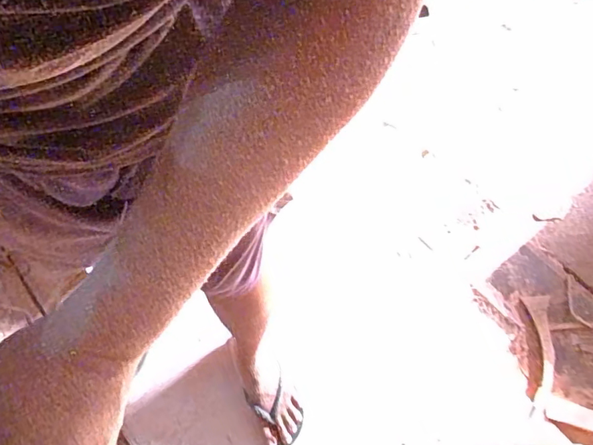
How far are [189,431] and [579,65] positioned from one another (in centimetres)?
150.4

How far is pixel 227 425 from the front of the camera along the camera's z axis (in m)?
1.05

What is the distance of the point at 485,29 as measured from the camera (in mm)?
1747

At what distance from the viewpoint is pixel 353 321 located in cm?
113.5

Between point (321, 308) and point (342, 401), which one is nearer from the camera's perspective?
point (342, 401)

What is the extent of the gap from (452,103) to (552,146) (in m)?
0.32

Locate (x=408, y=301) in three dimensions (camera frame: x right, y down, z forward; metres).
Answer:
(0.257, 0.180, 1.170)

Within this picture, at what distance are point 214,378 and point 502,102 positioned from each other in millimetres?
1124

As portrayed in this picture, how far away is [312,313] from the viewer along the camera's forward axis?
1.14 metres

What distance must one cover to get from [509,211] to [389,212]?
29.6 centimetres

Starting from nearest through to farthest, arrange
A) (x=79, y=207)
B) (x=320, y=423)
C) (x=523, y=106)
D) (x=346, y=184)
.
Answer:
1. (x=79, y=207)
2. (x=320, y=423)
3. (x=346, y=184)
4. (x=523, y=106)

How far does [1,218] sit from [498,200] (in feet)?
3.68

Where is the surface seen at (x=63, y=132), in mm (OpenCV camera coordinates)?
(-168, -65, 368)

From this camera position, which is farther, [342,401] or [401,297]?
[401,297]

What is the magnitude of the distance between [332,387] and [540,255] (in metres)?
0.59

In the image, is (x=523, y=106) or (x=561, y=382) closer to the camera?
(x=561, y=382)

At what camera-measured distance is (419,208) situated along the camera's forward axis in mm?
1297

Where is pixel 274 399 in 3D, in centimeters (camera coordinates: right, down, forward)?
(-4.4, 35.5, 102.3)

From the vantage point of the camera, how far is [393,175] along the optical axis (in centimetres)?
133.7

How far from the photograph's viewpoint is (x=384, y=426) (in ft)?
3.33

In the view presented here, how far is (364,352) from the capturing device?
3.594 ft

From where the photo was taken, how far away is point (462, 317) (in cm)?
113.4

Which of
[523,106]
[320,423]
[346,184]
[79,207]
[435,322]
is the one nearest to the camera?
[79,207]
